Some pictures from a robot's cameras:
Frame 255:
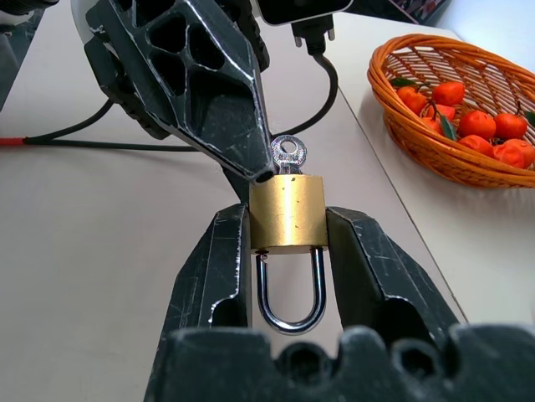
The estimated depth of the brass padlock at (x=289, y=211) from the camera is 92 millimeters.
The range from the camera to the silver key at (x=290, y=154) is 95 millimeters.
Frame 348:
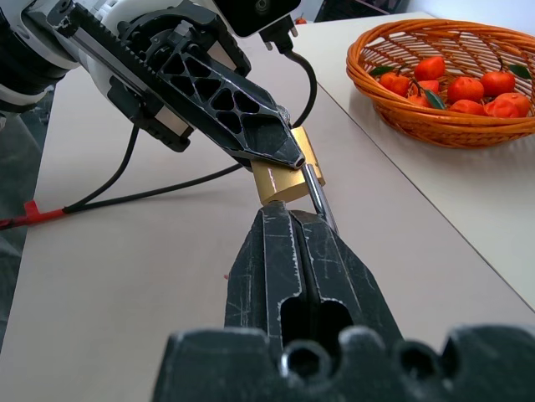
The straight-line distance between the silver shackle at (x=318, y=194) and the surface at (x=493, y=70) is 521 millimeters.
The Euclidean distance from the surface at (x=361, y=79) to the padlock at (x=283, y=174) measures 337 millimeters.
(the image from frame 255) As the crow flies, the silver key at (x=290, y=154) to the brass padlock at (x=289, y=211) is 17 millimeters.
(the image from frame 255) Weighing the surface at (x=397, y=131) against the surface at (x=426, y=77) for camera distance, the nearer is the surface at (x=397, y=131).
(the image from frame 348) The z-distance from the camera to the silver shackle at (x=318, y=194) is 110 millimeters.
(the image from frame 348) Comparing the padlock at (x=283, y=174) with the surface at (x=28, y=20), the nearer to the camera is the padlock at (x=283, y=174).
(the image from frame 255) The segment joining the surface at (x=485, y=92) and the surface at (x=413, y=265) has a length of 541 millimeters.
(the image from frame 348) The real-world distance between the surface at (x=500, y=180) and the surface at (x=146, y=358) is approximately 399 millimeters.
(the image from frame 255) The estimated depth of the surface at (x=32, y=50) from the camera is 360 millimeters.
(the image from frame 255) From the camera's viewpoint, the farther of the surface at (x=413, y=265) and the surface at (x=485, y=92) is the surface at (x=485, y=92).
